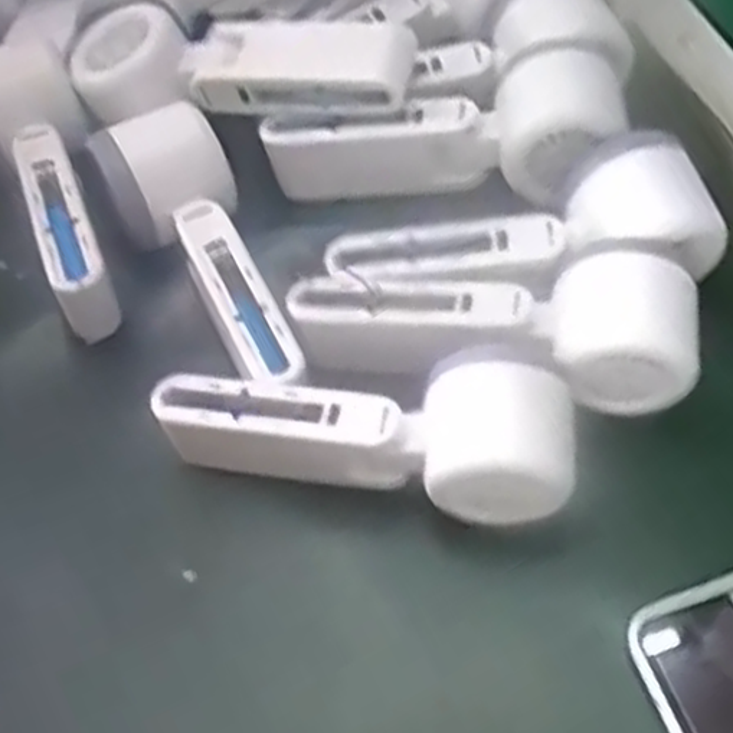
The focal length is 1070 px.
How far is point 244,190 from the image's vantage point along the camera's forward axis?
0.524 m

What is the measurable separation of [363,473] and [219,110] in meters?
0.188

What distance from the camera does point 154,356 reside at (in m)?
0.481

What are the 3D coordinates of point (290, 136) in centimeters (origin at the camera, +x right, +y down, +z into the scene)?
(-3.5, -10.6, 50.2)

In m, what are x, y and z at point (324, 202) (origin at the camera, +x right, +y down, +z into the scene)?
(-0.020, -0.078, 0.521)

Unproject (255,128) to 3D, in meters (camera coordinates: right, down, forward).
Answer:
(-0.051, -0.110, 0.508)

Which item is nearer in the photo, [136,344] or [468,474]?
[468,474]

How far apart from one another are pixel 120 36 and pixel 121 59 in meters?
0.015

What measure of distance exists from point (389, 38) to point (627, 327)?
7.18 inches

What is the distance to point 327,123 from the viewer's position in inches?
19.62

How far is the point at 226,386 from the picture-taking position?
431 mm

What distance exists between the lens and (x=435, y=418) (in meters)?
0.415

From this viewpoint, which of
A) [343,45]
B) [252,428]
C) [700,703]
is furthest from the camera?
[343,45]

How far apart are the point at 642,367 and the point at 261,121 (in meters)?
0.210

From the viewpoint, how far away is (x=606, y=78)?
0.518 m

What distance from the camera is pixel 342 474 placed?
1.423 ft

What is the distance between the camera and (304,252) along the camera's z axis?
535mm

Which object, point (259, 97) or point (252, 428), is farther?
point (259, 97)

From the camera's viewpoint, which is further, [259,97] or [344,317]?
[259,97]

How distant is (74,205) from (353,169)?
0.127m

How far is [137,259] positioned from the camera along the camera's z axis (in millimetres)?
508

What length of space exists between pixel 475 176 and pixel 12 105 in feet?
0.746

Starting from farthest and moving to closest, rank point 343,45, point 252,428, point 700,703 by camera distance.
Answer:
point 343,45 > point 252,428 > point 700,703
